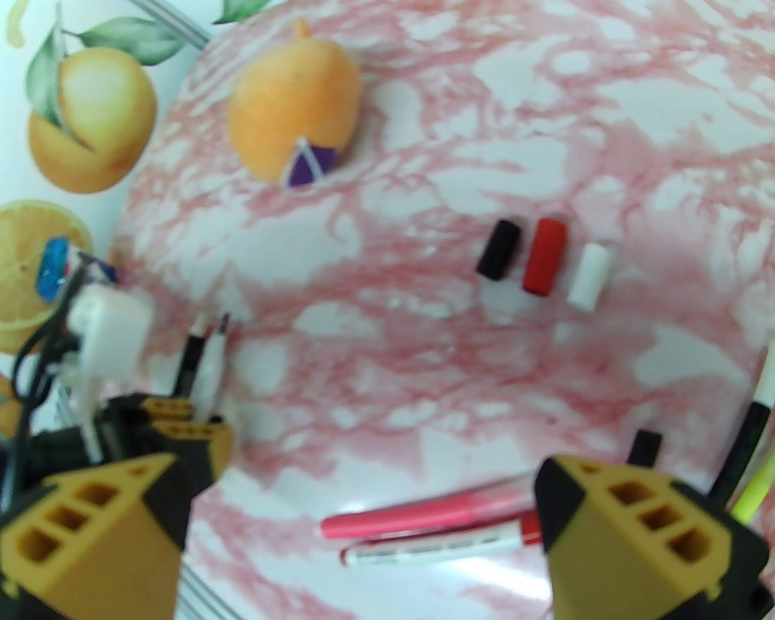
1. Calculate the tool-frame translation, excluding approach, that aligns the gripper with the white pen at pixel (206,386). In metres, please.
In the gripper's frame, pointing the fingers straight at the white pen at pixel (206,386) calls for a shift of 0.123 metres left and 0.111 metres down.
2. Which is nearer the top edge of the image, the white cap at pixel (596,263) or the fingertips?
The white cap at pixel (596,263) is closer to the top edge than the fingertips.
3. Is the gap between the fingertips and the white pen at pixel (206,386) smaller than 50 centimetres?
yes
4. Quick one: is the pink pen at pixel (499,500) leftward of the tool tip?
no
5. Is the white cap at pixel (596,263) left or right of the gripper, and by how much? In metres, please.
0.108 metres right to line up with the white cap at pixel (596,263).
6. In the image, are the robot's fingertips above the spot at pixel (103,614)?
Yes.
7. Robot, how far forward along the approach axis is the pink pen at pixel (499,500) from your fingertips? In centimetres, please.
Approx. 4.6 centimetres.
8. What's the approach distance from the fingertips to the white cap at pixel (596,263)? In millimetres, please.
99 millimetres in the pointing direction.
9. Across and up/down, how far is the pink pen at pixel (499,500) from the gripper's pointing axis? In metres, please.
In the tool frame, pointing the fingers straight at the pink pen at pixel (499,500) calls for a shift of 0.064 metres right and 0.083 metres down.
